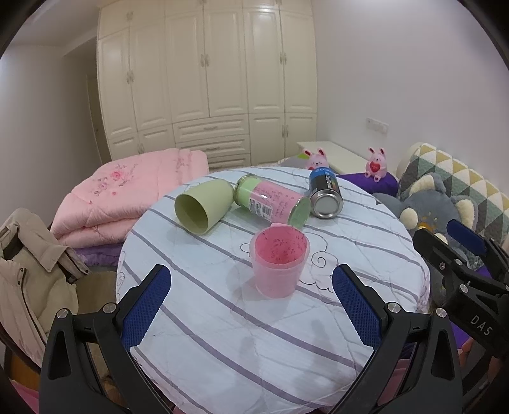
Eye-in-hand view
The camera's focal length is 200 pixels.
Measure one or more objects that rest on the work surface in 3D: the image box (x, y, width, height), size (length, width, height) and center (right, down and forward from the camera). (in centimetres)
- pink plastic cup: [250, 223, 60, 75]; [6.3, 5.9, 6.4]; [2.9, 6.9, 22.3] cm

